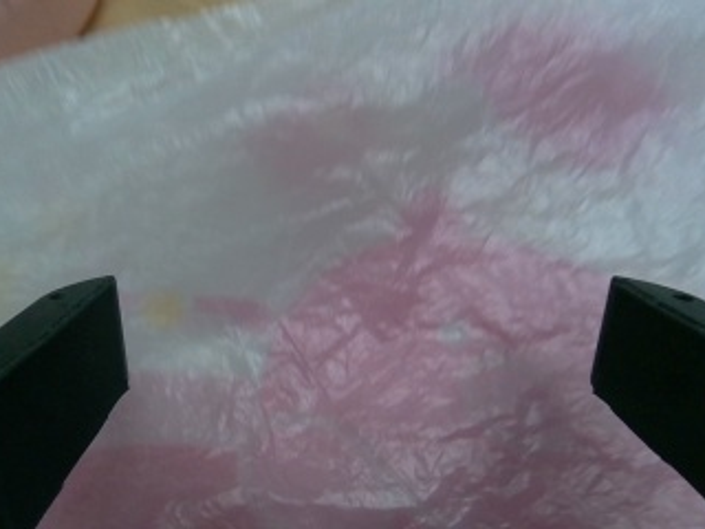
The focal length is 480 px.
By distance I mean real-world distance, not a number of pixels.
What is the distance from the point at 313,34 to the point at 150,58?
2.29 inches

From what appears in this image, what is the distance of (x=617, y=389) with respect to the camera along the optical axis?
0.087m

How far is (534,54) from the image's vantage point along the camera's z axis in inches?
6.54

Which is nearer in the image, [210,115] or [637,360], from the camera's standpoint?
[637,360]

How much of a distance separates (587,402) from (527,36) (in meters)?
0.121

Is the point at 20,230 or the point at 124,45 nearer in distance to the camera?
the point at 20,230

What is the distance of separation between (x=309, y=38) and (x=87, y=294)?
12.7cm

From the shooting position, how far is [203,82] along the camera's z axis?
0.526ft

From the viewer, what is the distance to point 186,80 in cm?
16.0

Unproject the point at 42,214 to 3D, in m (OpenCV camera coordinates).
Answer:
(-0.096, -0.015, 0.141)

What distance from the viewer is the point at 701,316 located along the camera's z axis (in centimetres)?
7.7

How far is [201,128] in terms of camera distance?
0.503 ft

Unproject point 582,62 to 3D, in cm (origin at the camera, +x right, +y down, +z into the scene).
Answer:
(7.6, -6.7, 16.5)

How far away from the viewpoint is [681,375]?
0.076 m

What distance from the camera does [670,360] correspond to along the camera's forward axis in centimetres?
7.8

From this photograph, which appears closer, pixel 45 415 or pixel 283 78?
pixel 45 415

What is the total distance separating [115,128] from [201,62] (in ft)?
0.124
